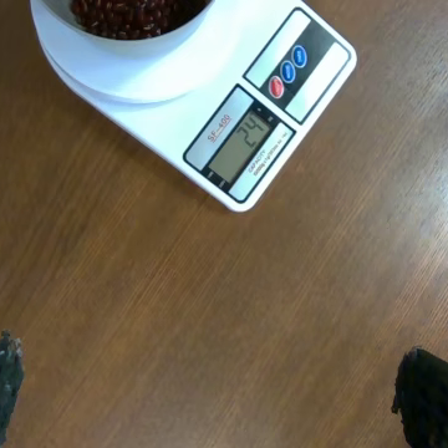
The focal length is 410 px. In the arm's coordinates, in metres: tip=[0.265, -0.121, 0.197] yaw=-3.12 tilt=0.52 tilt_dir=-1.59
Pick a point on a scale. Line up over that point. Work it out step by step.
Scale: at (219, 95)
Where the gripper would land: (208, 286)
Error right in the picture ≈ 0.008 m
Error up in the picture ≈ 0.137 m
Picture right, in the arm's axes = (cos(yaw), sin(yaw)) = (cos(-3.12), sin(-3.12)) = (-1.000, -0.022)
Picture up, in the arm's axes = (-sin(yaw), cos(yaw)) = (0.022, -1.000)
Move = error right × picture right + error up × picture up = 0.008 × (-1.000, -0.022) + 0.137 × (0.022, -1.000) = (-0.005, -0.137) m
Target = tip + move = (0.265, -0.121) + (-0.005, -0.137) = (0.260, -0.258) m
Length of the move = √((-0.005)² + (-0.137)²) = 0.137 m
Lined up already (within 0.02 m)? 0.137 ≥ 0.02, so no
